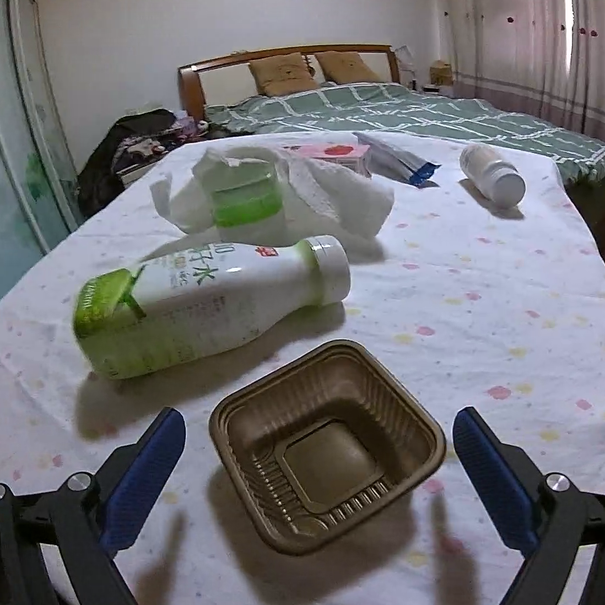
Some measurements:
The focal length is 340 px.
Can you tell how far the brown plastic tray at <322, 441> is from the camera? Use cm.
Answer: 13.8 cm
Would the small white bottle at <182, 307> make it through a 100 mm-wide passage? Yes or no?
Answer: yes
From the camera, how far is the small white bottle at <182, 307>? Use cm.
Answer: 15.0 cm
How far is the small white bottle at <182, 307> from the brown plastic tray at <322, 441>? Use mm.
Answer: 88 mm
